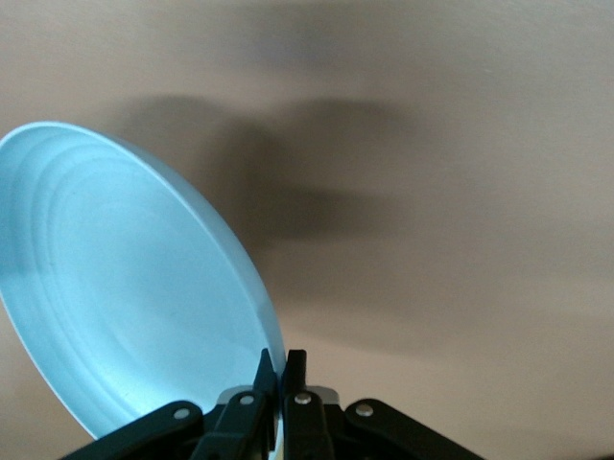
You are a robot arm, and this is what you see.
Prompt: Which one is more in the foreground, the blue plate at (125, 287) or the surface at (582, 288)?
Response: The blue plate at (125, 287)

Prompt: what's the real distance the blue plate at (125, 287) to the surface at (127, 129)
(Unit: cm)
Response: About 13.4cm

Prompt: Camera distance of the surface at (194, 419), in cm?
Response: About 10.6cm

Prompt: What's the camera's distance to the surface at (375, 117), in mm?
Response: About 216mm

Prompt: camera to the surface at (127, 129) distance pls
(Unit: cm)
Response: About 26.4cm

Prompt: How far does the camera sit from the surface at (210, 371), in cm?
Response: About 18.4cm

